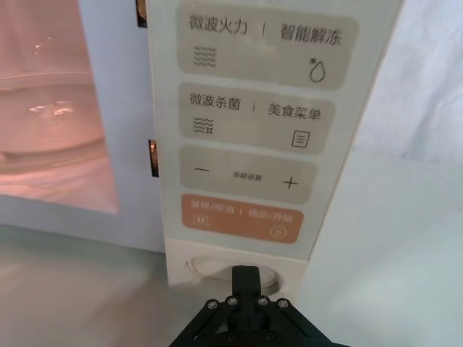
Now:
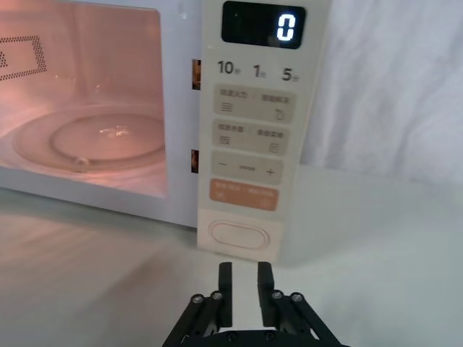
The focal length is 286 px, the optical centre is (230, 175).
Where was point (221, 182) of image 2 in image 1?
[201, 200]
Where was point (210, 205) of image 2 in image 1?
[183, 234]
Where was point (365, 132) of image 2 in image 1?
[383, 103]
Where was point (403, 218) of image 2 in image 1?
[445, 217]
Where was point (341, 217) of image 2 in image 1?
[366, 220]
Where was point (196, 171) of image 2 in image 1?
[158, 176]
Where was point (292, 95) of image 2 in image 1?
[350, 22]
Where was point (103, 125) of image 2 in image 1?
[39, 100]
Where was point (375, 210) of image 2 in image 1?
[408, 206]
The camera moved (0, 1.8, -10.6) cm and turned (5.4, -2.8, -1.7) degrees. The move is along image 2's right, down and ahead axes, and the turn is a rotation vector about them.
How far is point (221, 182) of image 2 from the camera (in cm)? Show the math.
In image 1: (201, 200)
Lens distortion: small
Without the rotation = (201, 200) rotated by (-5.4, 2.8, 1.7) degrees = (214, 227)
Shift in y = 227 - 182 = 45 px
Pixels from centre = 227 - 175 = 52 px
Depth = (focal length × move down - pixels from centre × move ahead) / shift = (286 × 1.8 - 52 × (-10.6)) / 45 = (514.8 - (-551.2)) / 45 = 1066 / 45 = 23.7 cm
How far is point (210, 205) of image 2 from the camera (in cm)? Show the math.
In image 1: (183, 234)
Lens distortion: small
Without the rotation = (183, 234) rotated by (-5.4, 2.8, 1.7) degrees = (194, 261)
Shift in y = 261 - 205 = 56 px
Pixels from centre = 261 - 175 = 86 px
Depth = (focal length × move down - pixels from centre × move ahead) / shift = (286 × 1.8 - 86 × (-10.6)) / 56 = (514.8 - (-911.6)) / 56 = 1426.4 / 56 = 25.5 cm
